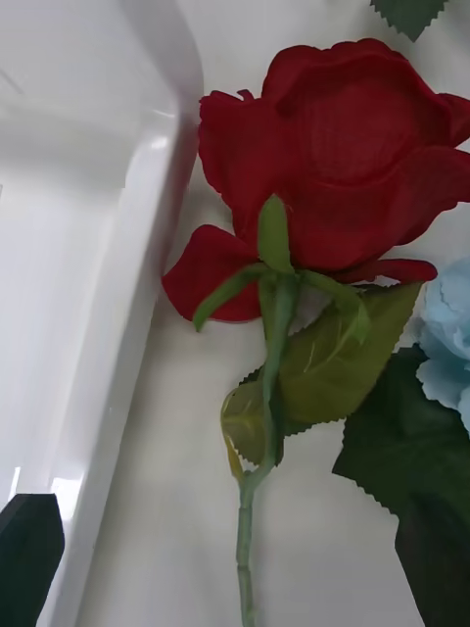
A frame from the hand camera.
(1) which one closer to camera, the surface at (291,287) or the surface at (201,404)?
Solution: surface at (291,287)
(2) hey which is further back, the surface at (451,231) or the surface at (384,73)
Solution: surface at (451,231)
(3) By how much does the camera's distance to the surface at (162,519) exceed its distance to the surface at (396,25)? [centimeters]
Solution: 4.5
